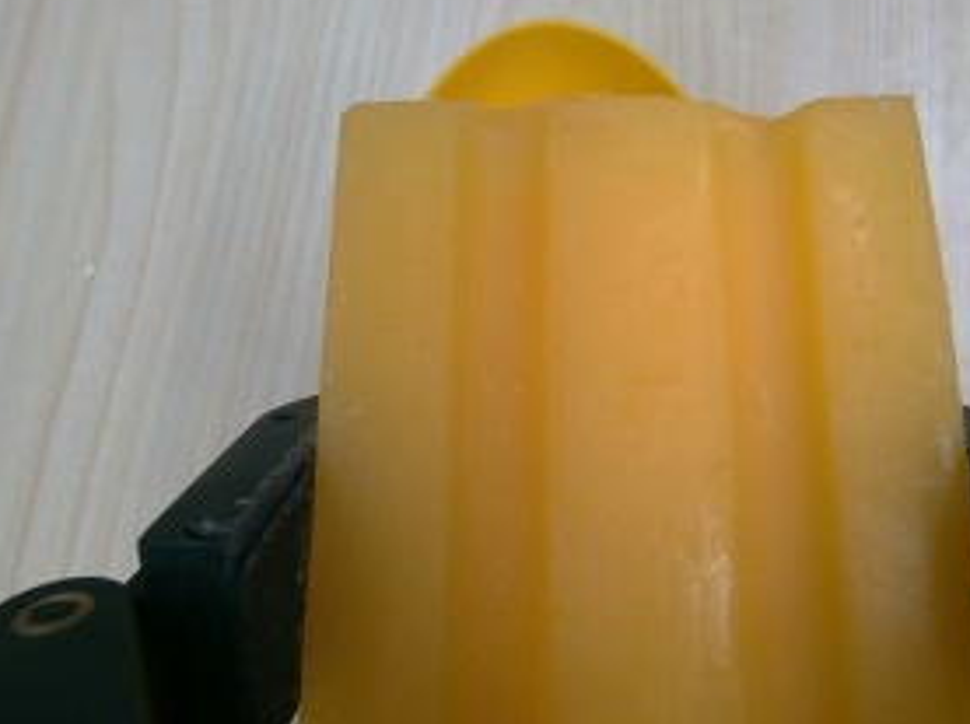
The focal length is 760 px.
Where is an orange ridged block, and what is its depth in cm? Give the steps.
Pixel: (646, 610)
Opposite edges: (320, 454), (964, 454)
Span in pixels = 964 - 320 = 644 px
True span ~ 6.5 cm
Distance from the camera = focal length * true span / span in pixels = 760 * 6.5 / 644 = 7.7 cm
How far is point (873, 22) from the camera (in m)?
0.210
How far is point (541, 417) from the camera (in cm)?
7.5
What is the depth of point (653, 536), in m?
0.072
